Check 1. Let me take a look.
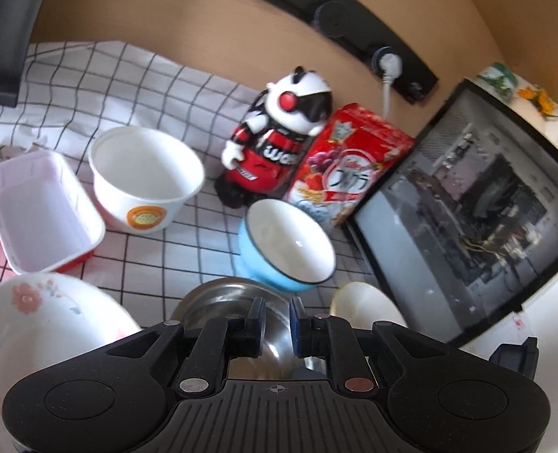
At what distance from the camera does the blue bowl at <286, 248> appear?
407 millimeters

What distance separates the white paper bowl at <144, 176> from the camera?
377 millimeters

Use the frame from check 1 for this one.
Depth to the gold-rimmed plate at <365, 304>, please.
388 millimeters

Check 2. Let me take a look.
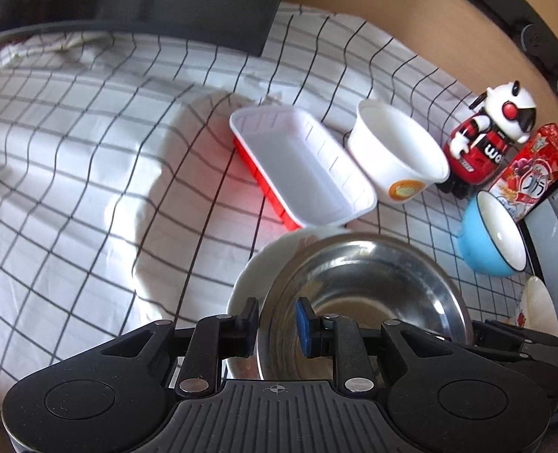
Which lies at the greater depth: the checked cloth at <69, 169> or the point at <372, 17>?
The point at <372, 17>

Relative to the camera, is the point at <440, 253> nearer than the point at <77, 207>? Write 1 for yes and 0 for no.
0

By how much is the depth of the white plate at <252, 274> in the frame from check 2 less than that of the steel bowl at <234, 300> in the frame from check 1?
84 millimeters

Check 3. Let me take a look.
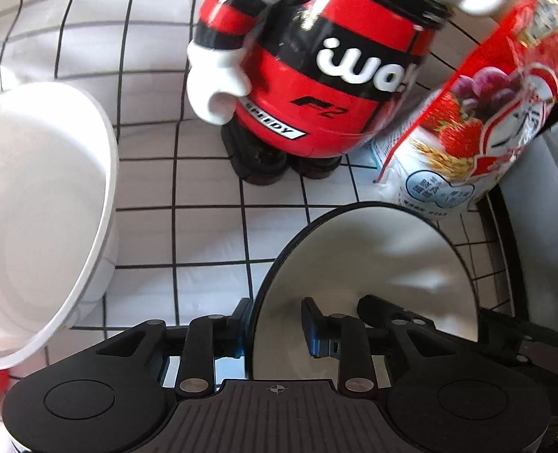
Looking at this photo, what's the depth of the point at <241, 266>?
179 millimeters

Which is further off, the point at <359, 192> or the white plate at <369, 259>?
The point at <359, 192>

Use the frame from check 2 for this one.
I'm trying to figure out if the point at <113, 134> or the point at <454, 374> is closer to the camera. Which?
The point at <454, 374>

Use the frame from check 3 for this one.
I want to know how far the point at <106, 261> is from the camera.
123 millimeters

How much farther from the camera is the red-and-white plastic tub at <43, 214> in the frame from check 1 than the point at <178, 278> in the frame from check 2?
33 millimeters

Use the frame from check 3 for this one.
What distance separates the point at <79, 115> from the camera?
107 millimeters

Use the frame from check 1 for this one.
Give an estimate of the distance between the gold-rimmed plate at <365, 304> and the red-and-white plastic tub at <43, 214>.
451 millimeters

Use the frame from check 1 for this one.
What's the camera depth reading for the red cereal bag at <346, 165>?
449 millimeters

